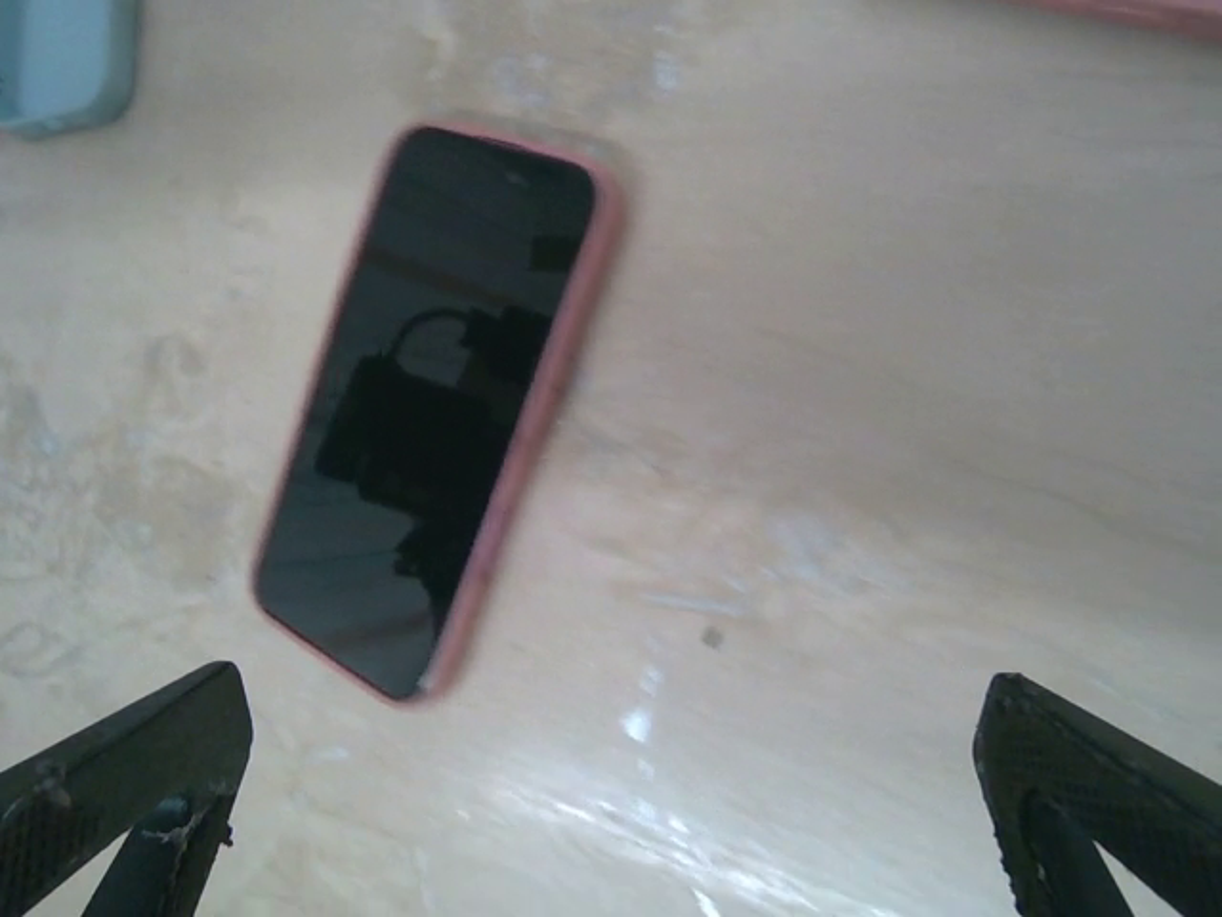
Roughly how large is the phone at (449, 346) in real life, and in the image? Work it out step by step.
Real size ≈ 14.8 cm
Edge pixels: (340, 664), (522, 139)
Size in pixels = sqrt((522 - 340)^2 + (664 - 139)^2) = 556 px
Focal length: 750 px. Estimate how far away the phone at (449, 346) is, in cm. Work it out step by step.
Depth = focal length * real size / size in pixels = 750 * 14.8 / 556 = 20.0 cm
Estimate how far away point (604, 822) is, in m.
0.182
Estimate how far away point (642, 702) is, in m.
0.180
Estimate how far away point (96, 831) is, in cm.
6.9
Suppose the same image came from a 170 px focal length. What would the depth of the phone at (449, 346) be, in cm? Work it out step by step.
Depth = focal length * real size / size in pixels = 170 * 14.8 / 556 = 4.5 cm
